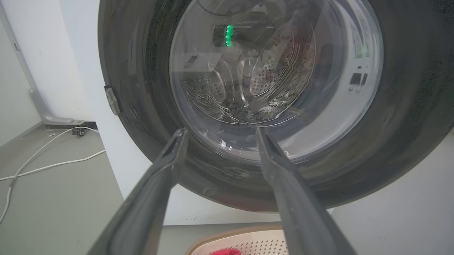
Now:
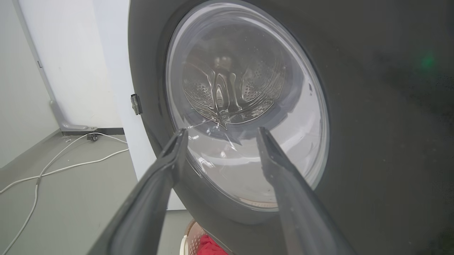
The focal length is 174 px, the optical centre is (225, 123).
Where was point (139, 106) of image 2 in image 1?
[119, 102]
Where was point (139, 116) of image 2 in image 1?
[117, 116]
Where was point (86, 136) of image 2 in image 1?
[71, 131]
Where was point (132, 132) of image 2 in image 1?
[111, 136]
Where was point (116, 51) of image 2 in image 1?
[82, 20]
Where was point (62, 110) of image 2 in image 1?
[44, 100]
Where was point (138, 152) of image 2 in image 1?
[120, 161]
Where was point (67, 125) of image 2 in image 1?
[50, 118]
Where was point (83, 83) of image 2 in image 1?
[67, 70]
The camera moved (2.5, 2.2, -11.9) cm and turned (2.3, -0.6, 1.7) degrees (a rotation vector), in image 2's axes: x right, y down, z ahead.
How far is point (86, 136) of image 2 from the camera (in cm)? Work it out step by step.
In image 1: (71, 131)
Lens distortion: too large to triangulate
Depth by eye ≈ 112.8 cm
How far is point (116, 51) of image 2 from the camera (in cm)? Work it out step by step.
In image 1: (82, 20)
Lens distortion: too large to triangulate
Depth by eye ≈ 37.3 cm
